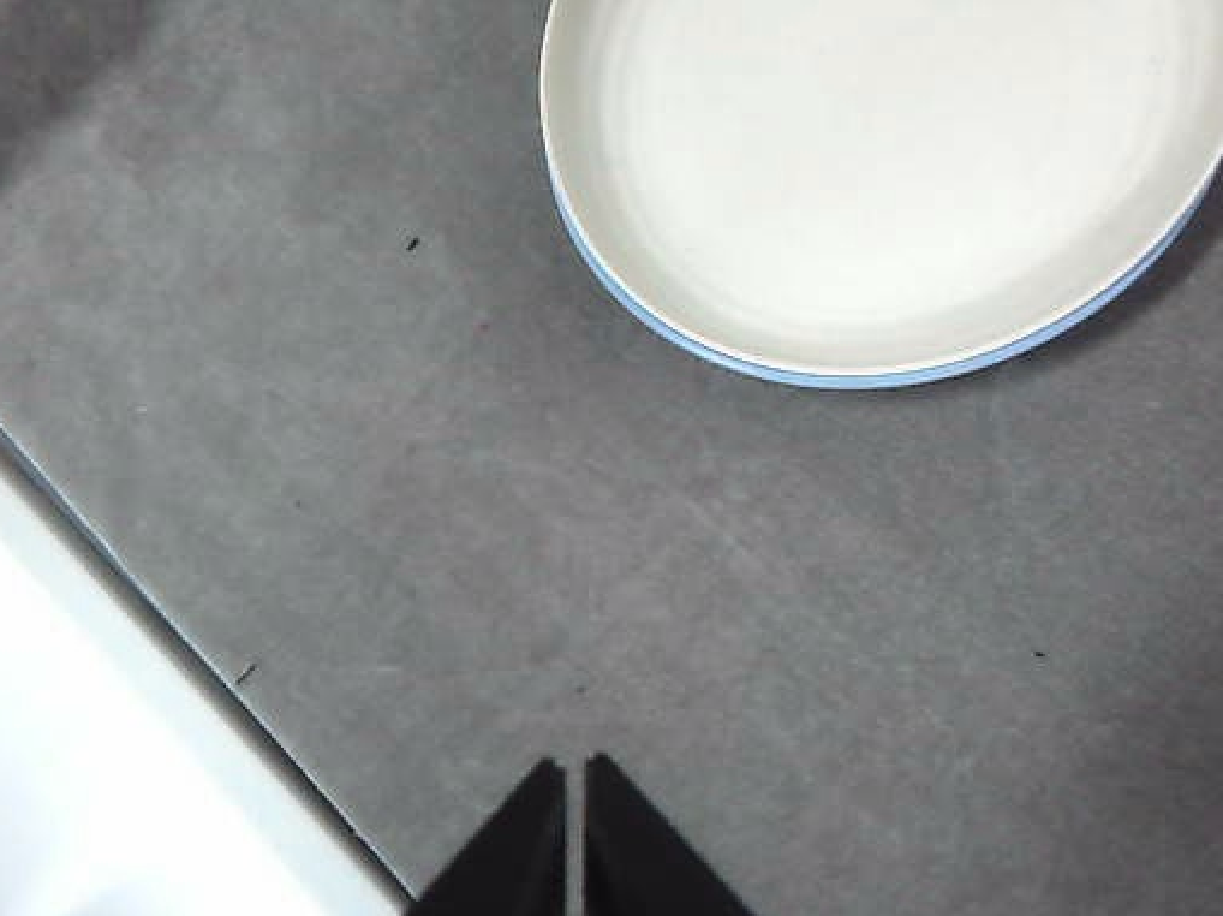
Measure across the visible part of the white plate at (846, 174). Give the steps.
Physical span ≈ 18.5 cm
Edges: (551, 173), (1212, 173)
Span in pixels = 1212 - 551 = 661 px
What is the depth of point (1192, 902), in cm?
27.8
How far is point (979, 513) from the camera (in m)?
0.310
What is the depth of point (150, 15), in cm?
42.9
